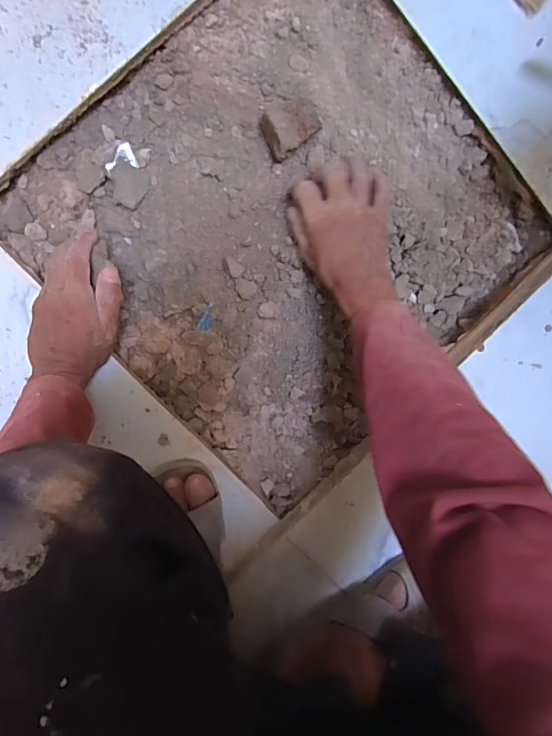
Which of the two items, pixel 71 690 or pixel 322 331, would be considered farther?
pixel 322 331

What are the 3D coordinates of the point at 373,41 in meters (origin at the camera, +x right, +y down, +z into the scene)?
(0.116, -0.393, 0.528)

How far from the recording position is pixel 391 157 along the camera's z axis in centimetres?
55.4

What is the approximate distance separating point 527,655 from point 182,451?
370mm

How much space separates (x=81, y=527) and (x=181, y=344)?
395mm

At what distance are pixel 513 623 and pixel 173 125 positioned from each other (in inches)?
21.39

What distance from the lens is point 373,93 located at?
54.8cm

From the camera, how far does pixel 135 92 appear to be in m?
0.487

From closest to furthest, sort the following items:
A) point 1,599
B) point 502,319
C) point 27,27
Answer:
point 1,599 < point 27,27 < point 502,319

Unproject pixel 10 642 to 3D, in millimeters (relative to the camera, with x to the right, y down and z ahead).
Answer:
(-78, 80, 132)

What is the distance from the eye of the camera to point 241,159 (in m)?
0.519

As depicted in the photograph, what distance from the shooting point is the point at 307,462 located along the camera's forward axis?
58.8cm

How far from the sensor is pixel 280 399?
1.908ft

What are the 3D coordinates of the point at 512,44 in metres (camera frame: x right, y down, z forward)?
(0.277, -0.383, 0.532)

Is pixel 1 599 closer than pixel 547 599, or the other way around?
pixel 1 599

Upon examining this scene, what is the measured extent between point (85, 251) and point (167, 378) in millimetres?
186

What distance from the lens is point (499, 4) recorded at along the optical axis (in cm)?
51.6

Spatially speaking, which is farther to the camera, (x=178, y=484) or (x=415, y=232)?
(x=415, y=232)

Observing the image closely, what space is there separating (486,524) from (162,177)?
450 millimetres

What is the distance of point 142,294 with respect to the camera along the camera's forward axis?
0.520m

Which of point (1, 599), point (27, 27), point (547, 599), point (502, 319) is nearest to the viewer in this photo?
point (1, 599)

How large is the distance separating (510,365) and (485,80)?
339 mm

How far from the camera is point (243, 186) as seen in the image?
0.518m
